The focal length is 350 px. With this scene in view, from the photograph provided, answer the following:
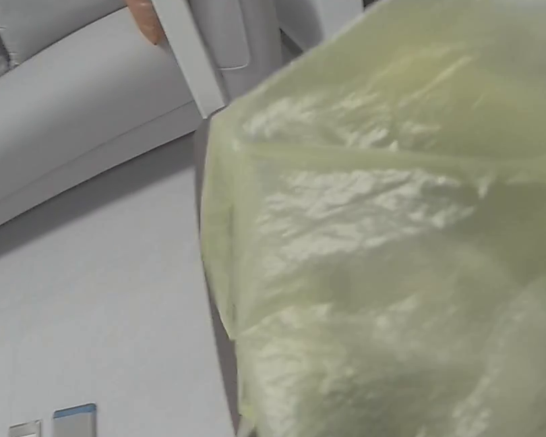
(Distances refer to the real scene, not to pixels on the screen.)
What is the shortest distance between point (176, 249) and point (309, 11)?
726mm

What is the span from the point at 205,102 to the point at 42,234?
100.3 centimetres

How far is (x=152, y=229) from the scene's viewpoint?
0.902 metres

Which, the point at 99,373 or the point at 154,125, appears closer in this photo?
the point at 99,373

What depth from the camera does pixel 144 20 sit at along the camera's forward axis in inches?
24.87

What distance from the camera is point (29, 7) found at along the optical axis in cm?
90.9

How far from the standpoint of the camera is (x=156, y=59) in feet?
2.336

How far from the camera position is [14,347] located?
0.781 metres

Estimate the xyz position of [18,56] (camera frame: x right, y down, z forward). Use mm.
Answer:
(-919, -554, 1020)

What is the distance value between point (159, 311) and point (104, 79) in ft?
1.746

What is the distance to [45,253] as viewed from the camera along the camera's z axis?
97.9 cm

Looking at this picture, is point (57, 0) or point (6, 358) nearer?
point (6, 358)

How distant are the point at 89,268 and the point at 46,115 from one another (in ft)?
1.315

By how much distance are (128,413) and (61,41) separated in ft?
3.613

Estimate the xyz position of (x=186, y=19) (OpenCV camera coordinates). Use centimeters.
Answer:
(-7.9, -17.2, 27.6)

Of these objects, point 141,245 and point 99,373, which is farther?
point 141,245

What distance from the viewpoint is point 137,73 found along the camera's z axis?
28.87 inches

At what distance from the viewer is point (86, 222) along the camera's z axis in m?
1.008

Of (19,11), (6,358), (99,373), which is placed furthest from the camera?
(19,11)

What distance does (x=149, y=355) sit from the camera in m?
0.673

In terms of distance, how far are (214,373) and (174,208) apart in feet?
1.529

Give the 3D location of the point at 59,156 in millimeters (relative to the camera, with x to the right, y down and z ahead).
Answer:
(-552, -151, 823)

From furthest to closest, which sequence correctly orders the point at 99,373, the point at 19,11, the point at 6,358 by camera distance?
the point at 19,11
the point at 6,358
the point at 99,373
